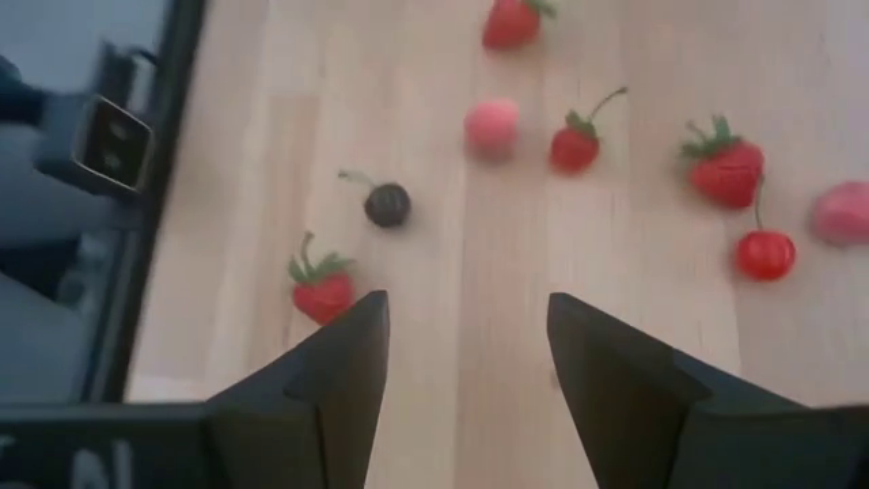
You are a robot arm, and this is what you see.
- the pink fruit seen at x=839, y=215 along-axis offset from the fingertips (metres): 0.112
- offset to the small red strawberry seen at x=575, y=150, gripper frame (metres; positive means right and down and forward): (0.066, -0.019, 0.146)
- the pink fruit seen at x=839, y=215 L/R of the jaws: right
